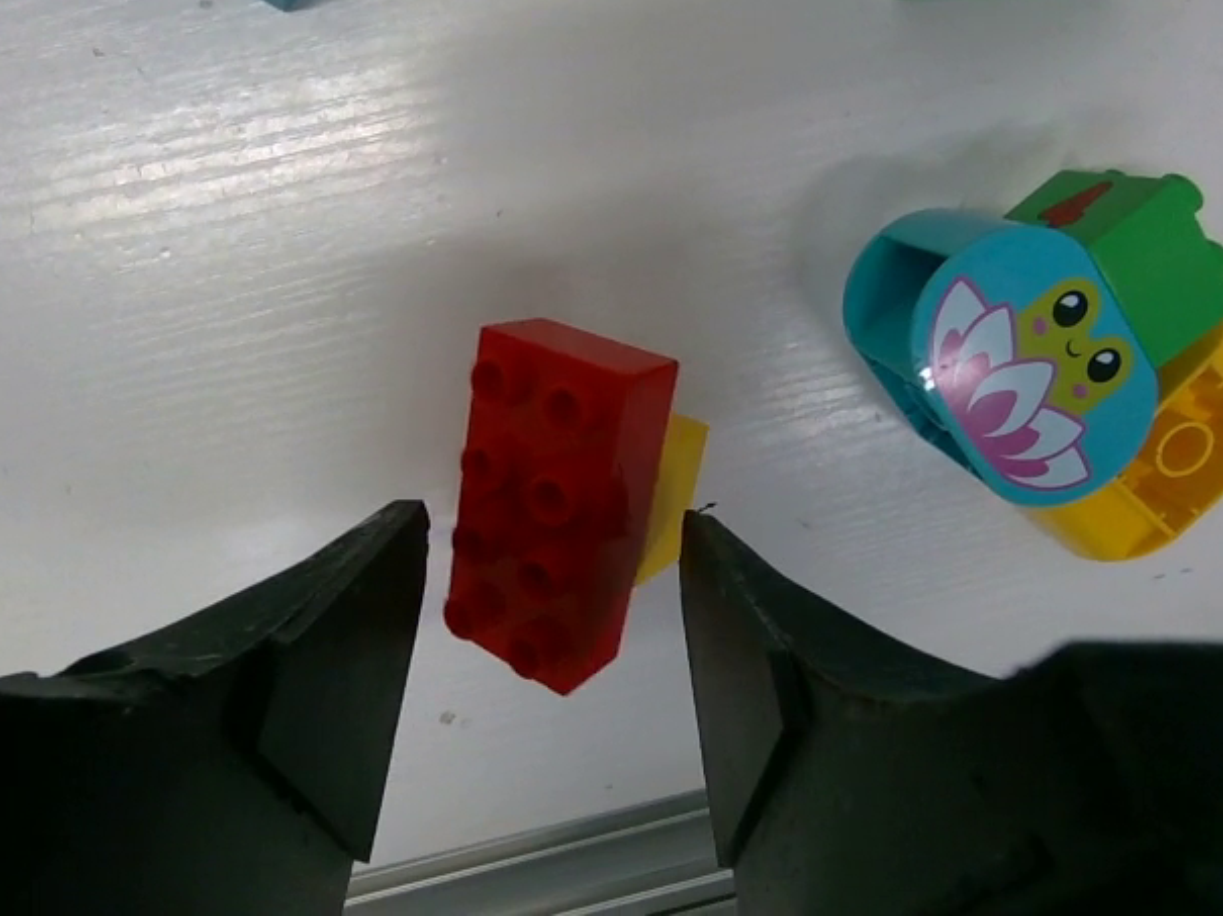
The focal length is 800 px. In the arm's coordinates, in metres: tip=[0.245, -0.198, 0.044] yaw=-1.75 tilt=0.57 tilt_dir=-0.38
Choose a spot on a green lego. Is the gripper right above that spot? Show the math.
Green lego: pixel (1143, 237)
Where the gripper would land: (547, 526)
Offset right in the image: about 0.110 m
Offset up in the image: about 0.053 m
Image right, in the arm's axes = (cos(yaw), sin(yaw)) = (cos(-1.75), sin(-1.75)) = (-0.178, -0.984)
Image up, in the arm's axes = (-sin(yaw), cos(yaw)) = (0.984, -0.178)
Move = offset right * image right + offset up * image up = 0.110 * (-0.178, -0.984) + 0.053 * (0.984, -0.178) = (0.033, -0.118) m
Goal = tip + move = (0.245, -0.198) + (0.033, -0.118) = (0.278, -0.316) m
Length of the move = sqrt(0.033^2 + (-0.118)^2) = 0.123 m
Lined up (within 0.02 m)? 0.123 >= 0.02, so no
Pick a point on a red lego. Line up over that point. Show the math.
Red lego: pixel (569, 415)
Where the gripper would land: (547, 526)
Offset right in the image: about 0.004 m
Offset up in the image: about 0.024 m
Image right, in the arm's axes = (cos(yaw), sin(yaw)) = (cos(-1.75), sin(-1.75)) = (-0.178, -0.984)
Image up, in the arm's axes = (-sin(yaw), cos(yaw)) = (0.984, -0.178)
Move = offset right * image right + offset up * image up = 0.004 * (-0.178, -0.984) + 0.024 * (0.984, -0.178) = (0.023, -0.008) m
Goal = tip + move = (0.245, -0.198) + (0.023, -0.008) = (0.268, -0.206) m
Length of the move = sqrt(0.023^2 + (-0.008)^2) = 0.024 m
Lined up before moving (within 0.02 m)? 0.024 >= 0.02, so no
